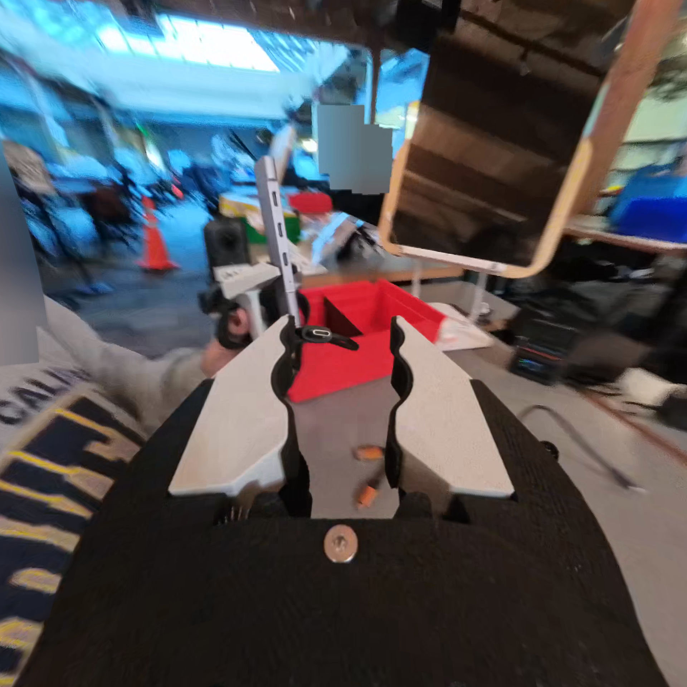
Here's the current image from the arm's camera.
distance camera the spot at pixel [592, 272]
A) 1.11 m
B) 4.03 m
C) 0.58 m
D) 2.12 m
D
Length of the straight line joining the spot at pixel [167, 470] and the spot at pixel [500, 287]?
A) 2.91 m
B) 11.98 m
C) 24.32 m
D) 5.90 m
A
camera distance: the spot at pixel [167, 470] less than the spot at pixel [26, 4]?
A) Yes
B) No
A
